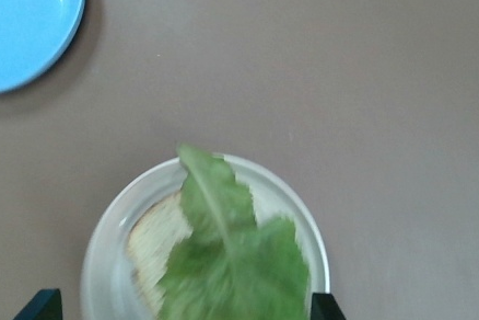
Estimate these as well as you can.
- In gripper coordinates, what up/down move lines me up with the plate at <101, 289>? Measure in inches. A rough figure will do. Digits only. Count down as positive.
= 3
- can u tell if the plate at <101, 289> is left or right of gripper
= left
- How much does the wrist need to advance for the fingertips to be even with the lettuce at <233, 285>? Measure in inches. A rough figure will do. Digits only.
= 4
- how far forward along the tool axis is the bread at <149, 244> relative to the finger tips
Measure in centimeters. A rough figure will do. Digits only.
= 19
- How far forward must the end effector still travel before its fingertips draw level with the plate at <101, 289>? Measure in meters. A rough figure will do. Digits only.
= 0.18
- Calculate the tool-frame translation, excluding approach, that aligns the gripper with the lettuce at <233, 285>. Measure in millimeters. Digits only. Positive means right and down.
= (21, 38)
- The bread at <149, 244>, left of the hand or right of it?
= left
